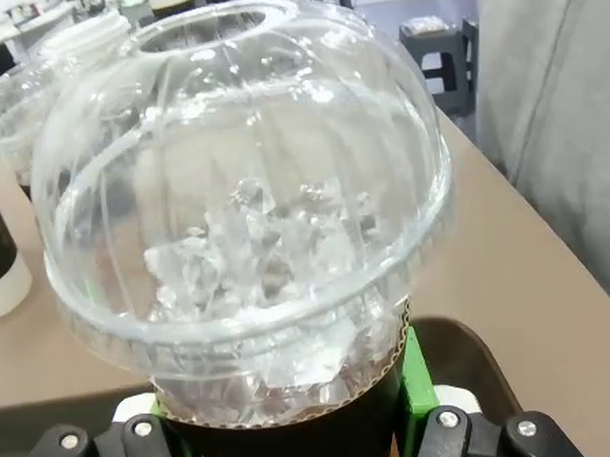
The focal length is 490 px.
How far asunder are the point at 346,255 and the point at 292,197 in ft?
0.041

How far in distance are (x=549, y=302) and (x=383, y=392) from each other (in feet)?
0.739

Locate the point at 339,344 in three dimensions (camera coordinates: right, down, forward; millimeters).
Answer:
(6, 20, 82)

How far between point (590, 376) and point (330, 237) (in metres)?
0.231

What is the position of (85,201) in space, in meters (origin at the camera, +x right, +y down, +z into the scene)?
(-0.038, -0.004, 0.079)

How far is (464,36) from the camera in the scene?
2.097 m

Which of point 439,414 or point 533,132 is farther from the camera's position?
point 533,132

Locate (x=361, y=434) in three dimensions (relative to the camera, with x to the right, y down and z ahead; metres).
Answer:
(0.012, 0.045, 0.101)

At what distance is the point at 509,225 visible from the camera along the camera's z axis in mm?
337

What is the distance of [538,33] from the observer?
0.335 metres

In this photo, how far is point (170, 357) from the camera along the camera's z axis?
7.7 cm

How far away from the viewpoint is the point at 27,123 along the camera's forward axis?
0.886 ft

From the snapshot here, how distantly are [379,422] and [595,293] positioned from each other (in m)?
0.237

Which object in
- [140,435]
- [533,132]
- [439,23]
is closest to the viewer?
[140,435]

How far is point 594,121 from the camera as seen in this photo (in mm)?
311

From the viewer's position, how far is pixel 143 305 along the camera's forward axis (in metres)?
0.077

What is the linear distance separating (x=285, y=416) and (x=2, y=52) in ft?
11.234

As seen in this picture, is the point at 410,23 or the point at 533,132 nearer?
the point at 533,132

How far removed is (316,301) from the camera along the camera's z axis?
7.6 cm

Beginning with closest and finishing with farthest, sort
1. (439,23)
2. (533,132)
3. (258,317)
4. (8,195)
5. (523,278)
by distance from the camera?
1. (258,317)
2. (523,278)
3. (533,132)
4. (8,195)
5. (439,23)

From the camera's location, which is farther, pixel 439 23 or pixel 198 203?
pixel 439 23

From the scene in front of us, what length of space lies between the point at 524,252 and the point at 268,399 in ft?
0.909

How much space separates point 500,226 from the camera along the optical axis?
338mm
